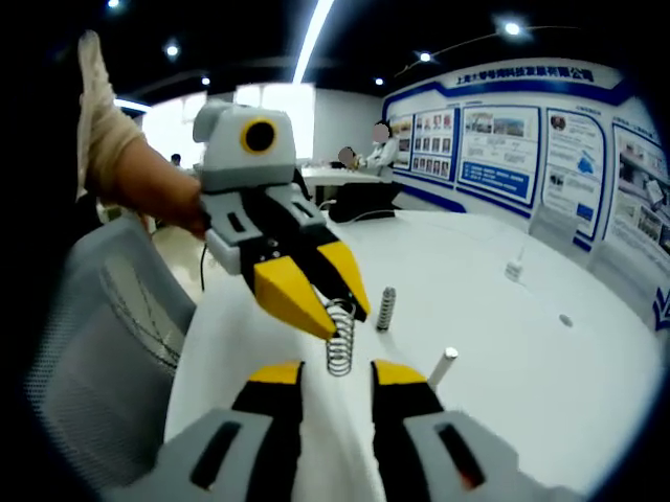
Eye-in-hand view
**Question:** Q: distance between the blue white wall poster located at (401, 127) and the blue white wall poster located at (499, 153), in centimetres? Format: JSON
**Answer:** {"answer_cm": 231.1}

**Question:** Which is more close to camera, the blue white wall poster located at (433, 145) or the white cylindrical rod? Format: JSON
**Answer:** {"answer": "white cylindrical rod"}

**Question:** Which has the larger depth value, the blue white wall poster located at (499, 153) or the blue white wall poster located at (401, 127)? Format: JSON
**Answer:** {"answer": "blue white wall poster located at (401, 127)"}

